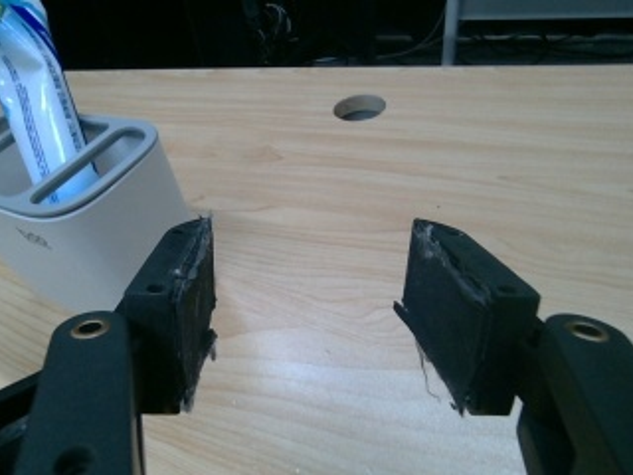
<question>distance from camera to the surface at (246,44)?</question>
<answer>153.0 cm.</answer>
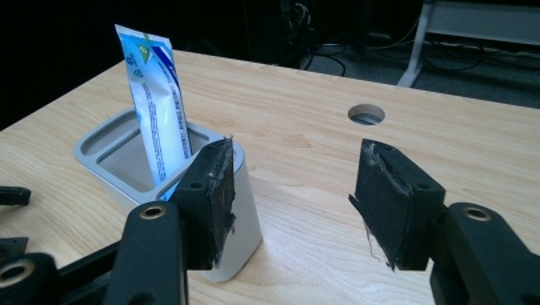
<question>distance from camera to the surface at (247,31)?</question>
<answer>131.0 cm.</answer>
